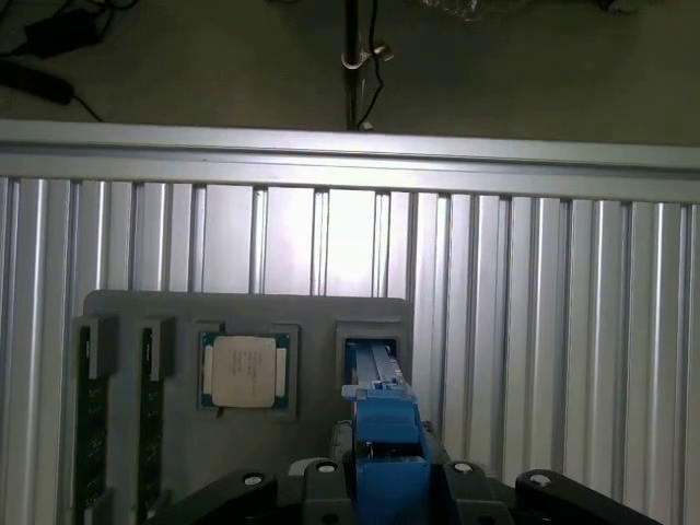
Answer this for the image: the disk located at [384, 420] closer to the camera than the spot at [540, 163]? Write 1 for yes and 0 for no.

1

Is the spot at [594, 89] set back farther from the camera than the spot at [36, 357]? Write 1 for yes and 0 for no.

1

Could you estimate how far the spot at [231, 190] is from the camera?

~276 millimetres.

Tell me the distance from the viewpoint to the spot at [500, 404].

~276 millimetres.

